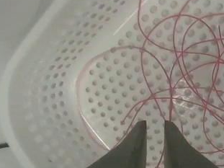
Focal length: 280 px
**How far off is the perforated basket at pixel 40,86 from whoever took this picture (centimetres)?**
28.6

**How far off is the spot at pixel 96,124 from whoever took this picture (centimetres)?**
32.7

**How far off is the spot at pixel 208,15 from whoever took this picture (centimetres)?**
25.9

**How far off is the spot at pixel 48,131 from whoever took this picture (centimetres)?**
29.5

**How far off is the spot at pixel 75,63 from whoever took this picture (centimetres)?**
31.3

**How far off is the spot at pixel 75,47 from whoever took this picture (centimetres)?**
29.0

